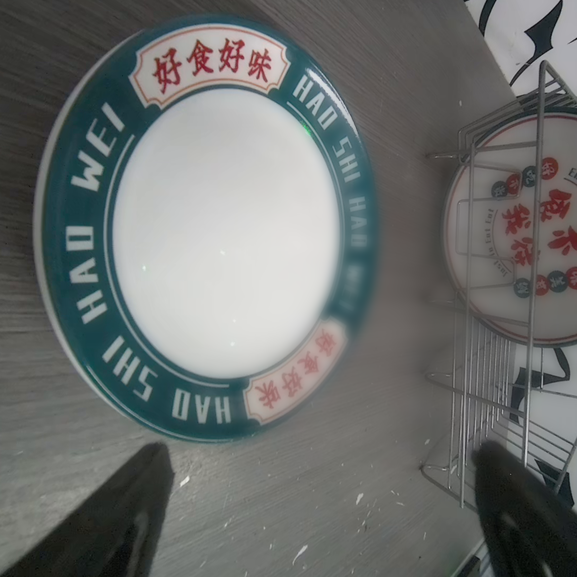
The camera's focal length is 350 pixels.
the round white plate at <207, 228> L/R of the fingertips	Left
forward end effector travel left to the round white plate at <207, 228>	114 mm
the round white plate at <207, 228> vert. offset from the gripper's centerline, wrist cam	19 mm up
